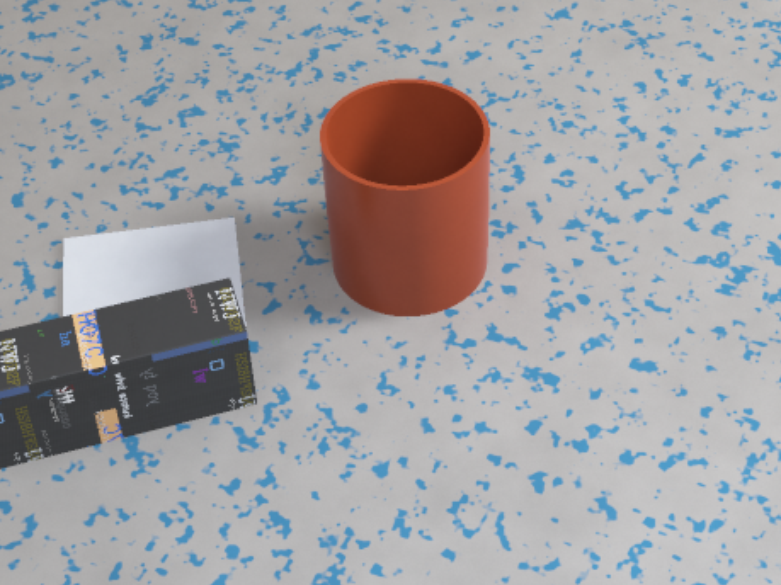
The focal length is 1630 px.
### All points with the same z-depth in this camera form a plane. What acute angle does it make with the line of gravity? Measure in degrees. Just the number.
46

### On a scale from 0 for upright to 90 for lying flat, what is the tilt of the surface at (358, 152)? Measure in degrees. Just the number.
0

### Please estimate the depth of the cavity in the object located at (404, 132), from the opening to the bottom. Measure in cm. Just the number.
9.6

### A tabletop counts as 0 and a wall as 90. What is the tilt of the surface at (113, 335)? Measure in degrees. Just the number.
0

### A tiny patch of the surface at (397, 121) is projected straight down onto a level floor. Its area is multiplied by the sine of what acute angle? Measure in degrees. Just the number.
0

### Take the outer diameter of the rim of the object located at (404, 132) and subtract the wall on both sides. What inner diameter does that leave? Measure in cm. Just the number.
8.5

